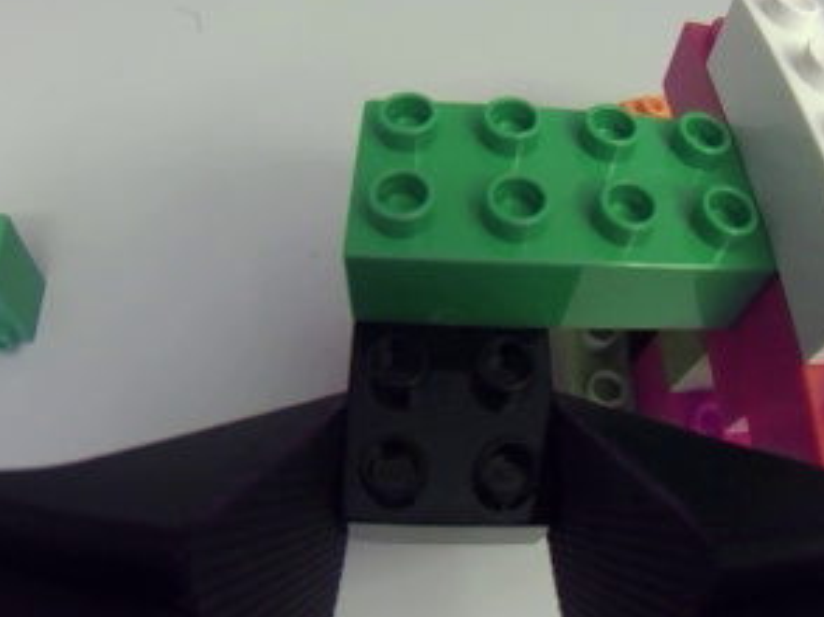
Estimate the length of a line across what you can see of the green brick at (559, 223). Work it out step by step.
Actual size ≈ 3.5 cm
Edge pixels: (557, 325), (563, 109)
Apparent size = √((563 - 557)² + (325 - 109)²) = 216 px
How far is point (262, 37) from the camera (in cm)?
22.3
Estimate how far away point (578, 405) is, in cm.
8.9
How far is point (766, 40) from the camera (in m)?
0.09
